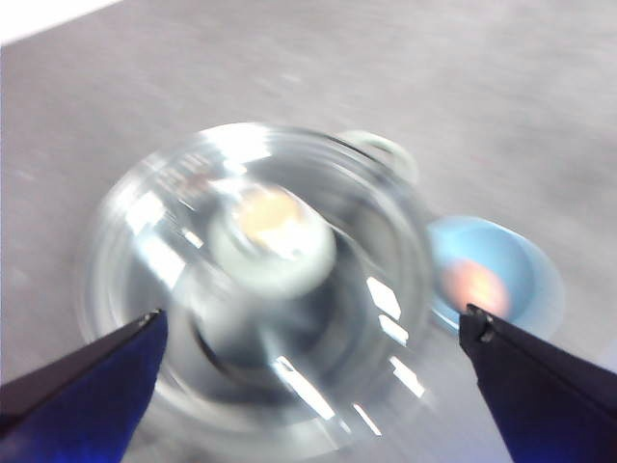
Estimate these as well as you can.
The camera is 412mm above the work surface.
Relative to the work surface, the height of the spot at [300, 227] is 186mm.
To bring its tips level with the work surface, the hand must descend 283mm.
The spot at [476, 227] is 45mm above the work surface.
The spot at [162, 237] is 101mm above the work surface.
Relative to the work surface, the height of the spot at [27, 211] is 0mm.
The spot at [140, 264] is 110mm above the work surface.
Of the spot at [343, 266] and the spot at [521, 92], the spot at [343, 266] is higher.
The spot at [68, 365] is 331mm above the work surface.
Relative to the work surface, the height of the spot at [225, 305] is 42mm.
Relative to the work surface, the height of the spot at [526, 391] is 325mm.
